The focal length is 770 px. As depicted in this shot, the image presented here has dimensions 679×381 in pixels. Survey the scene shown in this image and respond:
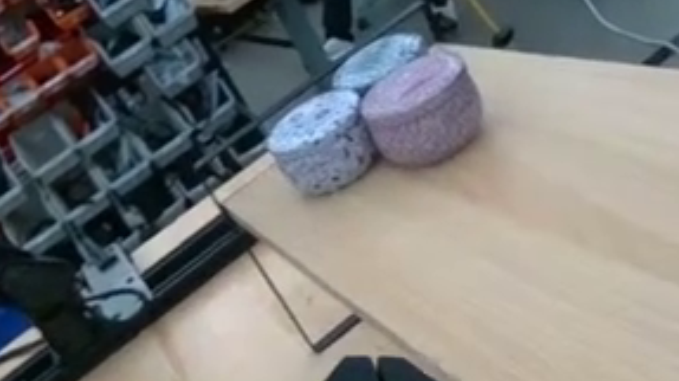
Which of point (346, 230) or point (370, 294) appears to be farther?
point (346, 230)

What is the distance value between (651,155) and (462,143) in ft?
0.342

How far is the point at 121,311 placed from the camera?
0.752 metres

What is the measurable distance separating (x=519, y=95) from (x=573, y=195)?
0.371 ft

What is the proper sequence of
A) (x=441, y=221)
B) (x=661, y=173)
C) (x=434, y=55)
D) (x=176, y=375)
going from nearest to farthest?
(x=661, y=173)
(x=441, y=221)
(x=434, y=55)
(x=176, y=375)

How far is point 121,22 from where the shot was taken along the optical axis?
2244 mm

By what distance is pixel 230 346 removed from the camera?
65.1 cm

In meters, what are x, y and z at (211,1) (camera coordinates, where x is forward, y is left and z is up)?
(2.354, 0.388, 0.565)

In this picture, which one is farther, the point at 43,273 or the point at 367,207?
the point at 43,273

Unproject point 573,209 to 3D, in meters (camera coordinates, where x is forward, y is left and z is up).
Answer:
(0.338, -0.100, -0.009)

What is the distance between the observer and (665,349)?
25.5cm

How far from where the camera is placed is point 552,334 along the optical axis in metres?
0.284

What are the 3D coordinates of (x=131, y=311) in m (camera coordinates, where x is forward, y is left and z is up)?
(0.745, 0.207, -0.120)

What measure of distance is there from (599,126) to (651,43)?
2369 mm

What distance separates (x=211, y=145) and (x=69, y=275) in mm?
1748

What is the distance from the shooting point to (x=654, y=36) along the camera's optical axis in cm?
257.0

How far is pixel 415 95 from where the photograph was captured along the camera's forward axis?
0.410m

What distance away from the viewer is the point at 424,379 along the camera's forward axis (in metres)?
0.096

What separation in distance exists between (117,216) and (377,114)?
2.077 m

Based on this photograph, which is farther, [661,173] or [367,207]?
[367,207]

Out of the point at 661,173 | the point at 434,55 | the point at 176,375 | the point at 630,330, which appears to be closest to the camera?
the point at 630,330

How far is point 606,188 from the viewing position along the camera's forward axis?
340mm

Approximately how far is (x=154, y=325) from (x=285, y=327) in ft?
0.576
